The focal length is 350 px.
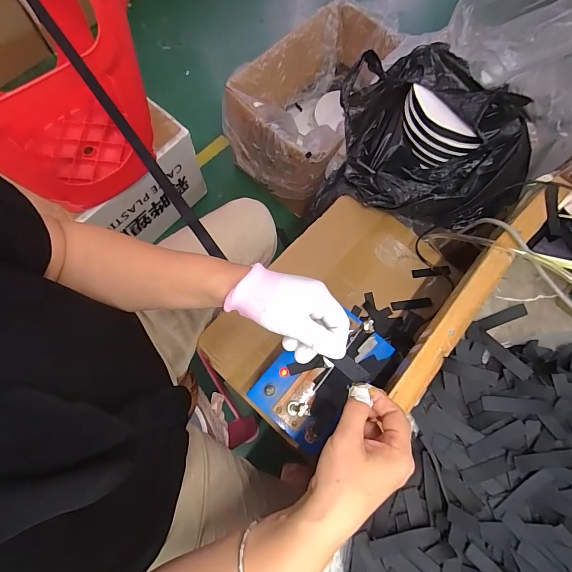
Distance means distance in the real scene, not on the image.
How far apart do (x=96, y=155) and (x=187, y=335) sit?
1.949 feet

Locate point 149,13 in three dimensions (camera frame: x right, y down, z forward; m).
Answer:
(-0.550, -1.101, 1.424)

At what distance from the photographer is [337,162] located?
0.76 metres

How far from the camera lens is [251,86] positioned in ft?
3.23

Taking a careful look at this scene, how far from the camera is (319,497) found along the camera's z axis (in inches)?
10.36

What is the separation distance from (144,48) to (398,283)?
56.30 inches

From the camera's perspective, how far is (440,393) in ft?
1.30

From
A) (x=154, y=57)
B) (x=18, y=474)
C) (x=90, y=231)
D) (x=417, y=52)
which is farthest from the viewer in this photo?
(x=154, y=57)

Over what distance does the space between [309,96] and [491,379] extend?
1.08m

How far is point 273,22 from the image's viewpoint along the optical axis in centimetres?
147.0

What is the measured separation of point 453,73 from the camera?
637 mm

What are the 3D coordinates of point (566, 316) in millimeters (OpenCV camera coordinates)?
(347, 38, 437)

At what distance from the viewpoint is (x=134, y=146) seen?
0.45 metres

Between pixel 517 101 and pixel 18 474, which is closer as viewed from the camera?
pixel 18 474

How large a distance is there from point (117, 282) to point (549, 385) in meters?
0.48

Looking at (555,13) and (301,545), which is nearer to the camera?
(301,545)

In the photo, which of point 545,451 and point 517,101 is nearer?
point 545,451

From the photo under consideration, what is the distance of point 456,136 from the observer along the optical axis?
0.62 meters

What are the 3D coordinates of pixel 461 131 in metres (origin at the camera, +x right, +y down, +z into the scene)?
(0.305, -0.267, 0.612)

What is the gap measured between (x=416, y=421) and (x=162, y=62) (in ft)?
5.28

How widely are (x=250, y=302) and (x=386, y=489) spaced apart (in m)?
0.19

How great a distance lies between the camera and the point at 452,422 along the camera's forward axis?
0.39m

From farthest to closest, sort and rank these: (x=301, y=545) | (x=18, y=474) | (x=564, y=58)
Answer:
(x=564, y=58) → (x=301, y=545) → (x=18, y=474)
